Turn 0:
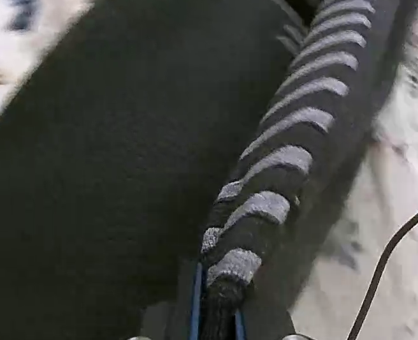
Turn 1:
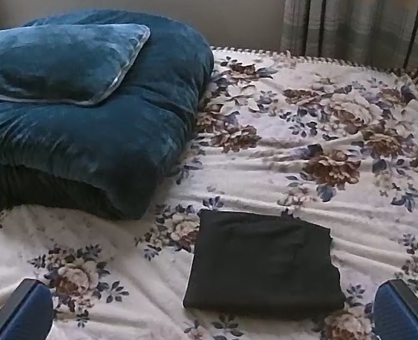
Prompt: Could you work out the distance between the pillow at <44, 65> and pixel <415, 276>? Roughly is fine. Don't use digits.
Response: One hundred seven centimetres.

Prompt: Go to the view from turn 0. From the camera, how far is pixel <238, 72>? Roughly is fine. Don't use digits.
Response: Twenty-eight centimetres.

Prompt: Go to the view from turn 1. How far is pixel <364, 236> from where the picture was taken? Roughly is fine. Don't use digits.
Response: Eighty-six centimetres.

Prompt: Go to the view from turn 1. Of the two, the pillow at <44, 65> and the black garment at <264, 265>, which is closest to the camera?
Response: The black garment.

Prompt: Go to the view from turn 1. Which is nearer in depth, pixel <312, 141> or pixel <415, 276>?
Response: Pixel <415, 276>.

